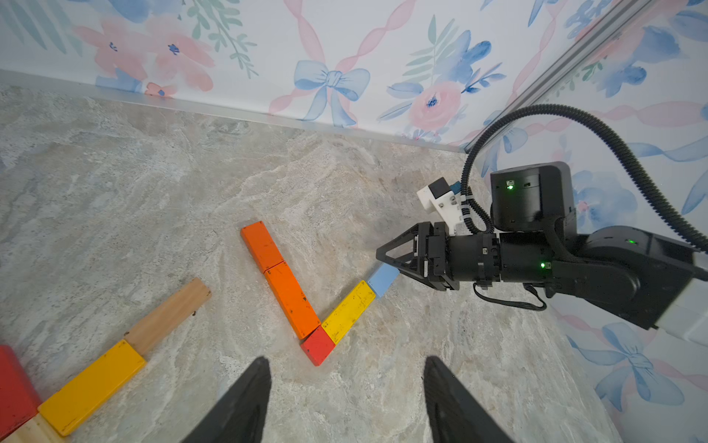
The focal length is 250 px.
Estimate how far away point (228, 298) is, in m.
0.288
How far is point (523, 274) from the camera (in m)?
0.276
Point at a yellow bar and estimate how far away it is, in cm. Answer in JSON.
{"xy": [91, 385], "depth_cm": 20.3}
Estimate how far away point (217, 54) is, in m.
0.359
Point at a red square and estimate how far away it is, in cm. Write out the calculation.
Position in the image: (317, 345)
Endpoints: (308, 336), (327, 355)
Size in pixels = sqrt((327 - 308)^2 + (355 - 336)^2) = 27 px
Actual size: about 3.2 cm
Depth = focal length * actual size / size in pixels = 250 * 3.2 / 27 = 29.6 cm
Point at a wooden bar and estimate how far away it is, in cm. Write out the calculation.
Position in the image: (168, 314)
Endpoints: (159, 305), (178, 326)
Size in pixels = sqrt((178 - 159)^2 + (326 - 305)^2) = 28 px
Actual size: about 2.7 cm
Depth = focal length * actual size / size in pixels = 250 * 2.7 / 28 = 24.1 cm
